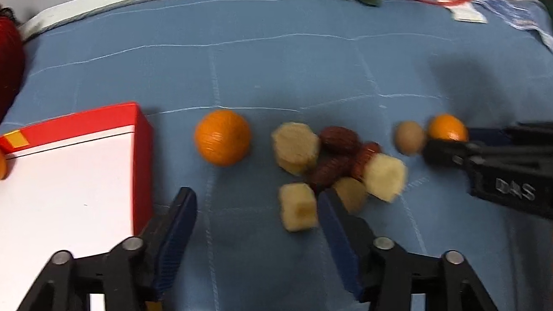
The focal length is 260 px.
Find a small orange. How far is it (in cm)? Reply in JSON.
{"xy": [222, 137], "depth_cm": 15.0}
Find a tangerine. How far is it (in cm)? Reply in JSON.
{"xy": [446, 127], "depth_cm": 14.7}
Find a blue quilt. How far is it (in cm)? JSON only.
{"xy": [259, 306], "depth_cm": 11.7}
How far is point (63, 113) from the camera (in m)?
0.19
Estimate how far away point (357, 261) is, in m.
0.07
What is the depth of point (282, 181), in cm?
15.9
